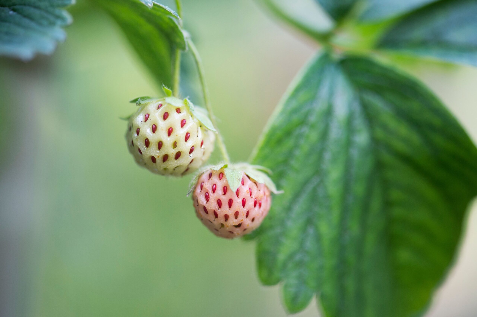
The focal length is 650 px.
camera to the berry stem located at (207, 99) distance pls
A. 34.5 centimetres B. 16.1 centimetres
B.
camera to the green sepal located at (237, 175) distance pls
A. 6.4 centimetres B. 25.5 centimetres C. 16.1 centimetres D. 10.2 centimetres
C.
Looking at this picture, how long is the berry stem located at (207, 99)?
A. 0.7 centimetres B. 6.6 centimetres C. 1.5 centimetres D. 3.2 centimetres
D.
